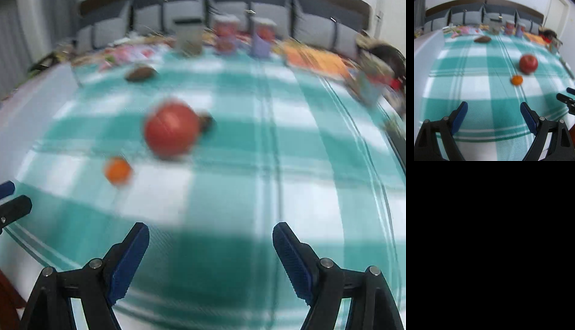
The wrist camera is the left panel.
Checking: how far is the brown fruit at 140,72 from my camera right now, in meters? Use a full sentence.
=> The estimated depth of the brown fruit at 140,72 from the camera is 0.364 meters.
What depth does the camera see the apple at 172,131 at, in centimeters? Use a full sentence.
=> The apple at 172,131 sits 19.0 centimeters from the camera.
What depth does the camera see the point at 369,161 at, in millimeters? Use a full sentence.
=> The z-distance from the camera to the point at 369,161 is 208 millimeters.
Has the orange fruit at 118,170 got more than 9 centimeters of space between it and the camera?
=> Yes
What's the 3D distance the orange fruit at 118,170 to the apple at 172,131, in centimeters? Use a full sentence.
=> The distance separating the orange fruit at 118,170 and the apple at 172,131 is roughly 7.7 centimeters.
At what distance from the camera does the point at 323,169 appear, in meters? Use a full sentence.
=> The point at 323,169 appears at a camera distance of 0.206 meters.
